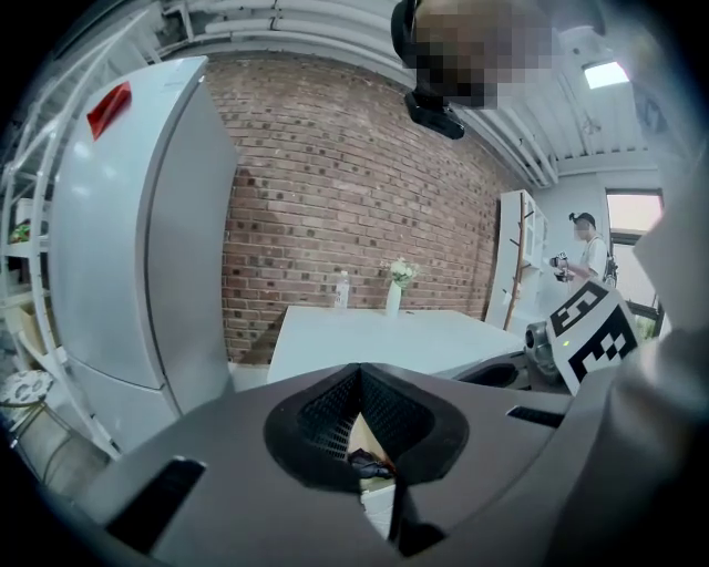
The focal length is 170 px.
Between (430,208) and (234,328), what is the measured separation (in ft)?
4.593

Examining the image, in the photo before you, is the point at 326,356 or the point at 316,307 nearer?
the point at 326,356

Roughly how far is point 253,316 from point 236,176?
2.375ft

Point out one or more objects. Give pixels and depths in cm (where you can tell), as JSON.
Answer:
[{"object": "dark umbrella", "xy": [370, 467]}, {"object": "vase", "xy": [396, 292], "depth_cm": 87.2}, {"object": "bottle", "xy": [340, 290], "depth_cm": 80.1}]

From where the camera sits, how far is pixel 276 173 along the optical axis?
0.712 metres

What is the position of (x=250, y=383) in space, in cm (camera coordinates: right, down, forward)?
(-61.2, 60.0, 79.6)

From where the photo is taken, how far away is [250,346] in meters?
0.808

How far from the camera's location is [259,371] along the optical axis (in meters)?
0.809

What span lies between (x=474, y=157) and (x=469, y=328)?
147.9 centimetres

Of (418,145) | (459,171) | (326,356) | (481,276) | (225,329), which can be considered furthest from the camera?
(481,276)

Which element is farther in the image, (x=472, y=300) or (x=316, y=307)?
(x=472, y=300)

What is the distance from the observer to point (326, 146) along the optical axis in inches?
29.90

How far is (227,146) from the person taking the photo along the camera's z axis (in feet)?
1.475

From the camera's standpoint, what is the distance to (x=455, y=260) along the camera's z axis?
117.4cm

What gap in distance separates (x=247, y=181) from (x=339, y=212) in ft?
1.644

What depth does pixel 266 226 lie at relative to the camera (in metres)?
0.746

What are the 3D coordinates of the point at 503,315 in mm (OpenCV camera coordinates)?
(1329, 303, 1201)

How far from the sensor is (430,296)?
3.743ft
